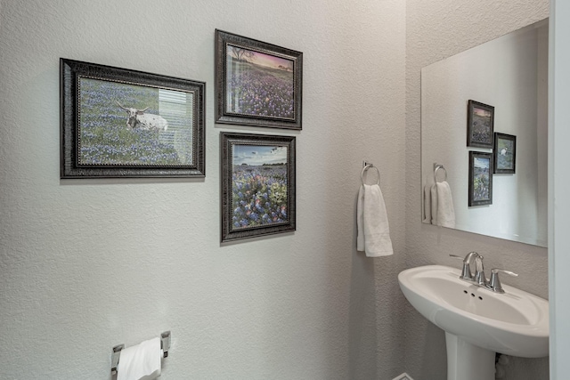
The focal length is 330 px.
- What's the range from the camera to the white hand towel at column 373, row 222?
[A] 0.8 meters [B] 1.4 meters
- [B] 1.4 meters
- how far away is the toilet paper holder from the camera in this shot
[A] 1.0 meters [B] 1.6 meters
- [A] 1.0 meters
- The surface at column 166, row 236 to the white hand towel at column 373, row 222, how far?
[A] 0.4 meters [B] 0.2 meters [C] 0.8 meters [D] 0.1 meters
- [C] 0.8 meters
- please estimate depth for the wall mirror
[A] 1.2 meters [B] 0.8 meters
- [A] 1.2 meters
